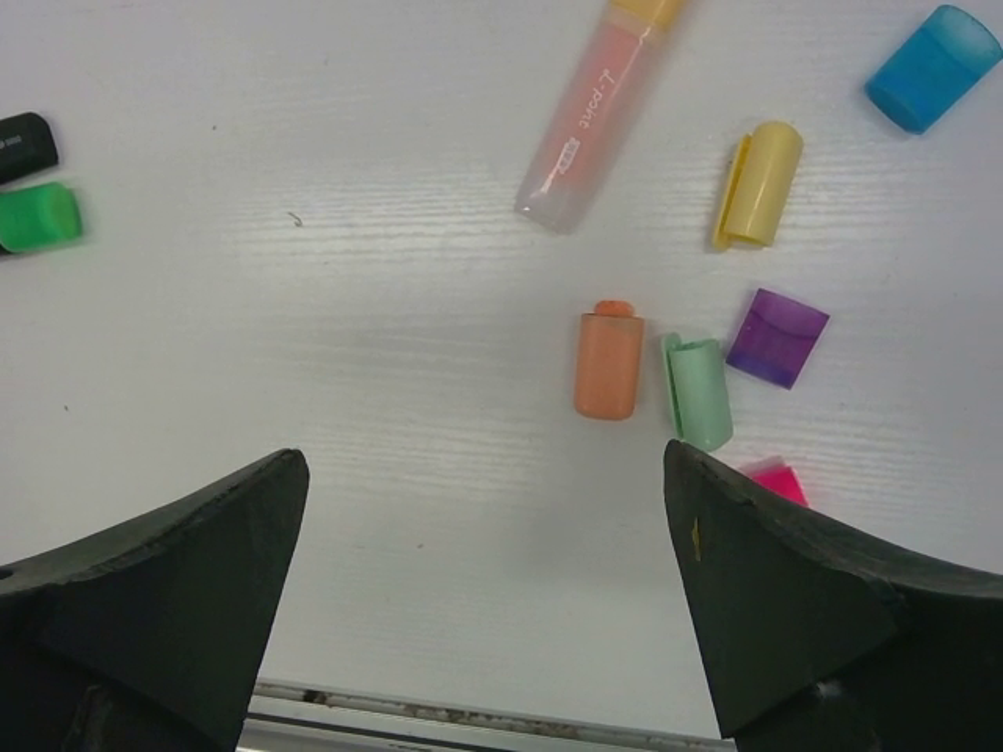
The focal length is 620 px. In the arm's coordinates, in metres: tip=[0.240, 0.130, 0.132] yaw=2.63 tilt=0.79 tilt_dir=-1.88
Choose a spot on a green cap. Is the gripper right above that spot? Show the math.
Green cap: at (39, 215)
Spot straight below the gripper: (545, 400)
Error right in the picture ≈ -0.220 m
Error up in the picture ≈ 0.082 m
Picture right, in the arm's axes = (cos(yaw), sin(yaw)) = (cos(2.63), sin(2.63)) = (-0.872, 0.490)
Picture up, in the arm's axes = (-sin(yaw), cos(yaw)) = (-0.490, -0.872)
Move = error right * picture right + error up * picture up = -0.220 * (-0.872, 0.490) + 0.082 * (-0.490, -0.872) = (0.152, -0.179) m
Goal = tip + move = (0.240, 0.130) + (0.152, -0.179) = (0.392, -0.049) m
Length of the move = sqrt(0.152^2 + (-0.179)^2) = 0.235 m
Lined up (within 0.02 m)? 0.235 >= 0.02, so no
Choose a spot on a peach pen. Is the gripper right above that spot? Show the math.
Peach pen: at (593, 118)
Spot straight below the gripper: (545, 400)
Error right in the picture ≈ 0.021 m
Error up in the picture ≈ 0.104 m
Picture right, in the arm's axes = (cos(yaw), sin(yaw)) = (cos(2.63), sin(2.63)) = (-0.872, 0.490)
Picture up, in the arm's axes = (-sin(yaw), cos(yaw)) = (-0.490, -0.872)
Move = error right * picture right + error up * picture up = 0.021 * (-0.872, 0.490) + 0.104 * (-0.490, -0.872) = (-0.069, -0.080) m
Goal = tip + move = (0.240, 0.130) + (-0.069, -0.080) = (0.171, 0.050) m
Length of the move = sqrt((-0.069)^2 + (-0.080)^2) = 0.106 m
Lined up (within 0.02 m)? 0.106 >= 0.02, so no
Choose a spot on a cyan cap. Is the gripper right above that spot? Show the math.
Cyan cap: at (945, 58)
Spot straight below the gripper: (545, 400)
Error right in the picture ≈ 0.134 m
Error up in the picture ≈ 0.117 m
Picture right, in the arm's axes = (cos(yaw), sin(yaw)) = (cos(2.63), sin(2.63)) = (-0.872, 0.490)
Picture up, in the arm's axes = (-sin(yaw), cos(yaw)) = (-0.490, -0.872)
Move = error right * picture right + error up * picture up = 0.134 * (-0.872, 0.490) + 0.117 * (-0.490, -0.872) = (-0.174, -0.036) m
Goal = tip + move = (0.240, 0.130) + (-0.174, -0.036) = (0.066, 0.094) m
Length of the move = sqrt((-0.174)^2 + (-0.036)^2) = 0.178 m
Lined up (within 0.02 m)? 0.178 >= 0.02, so no
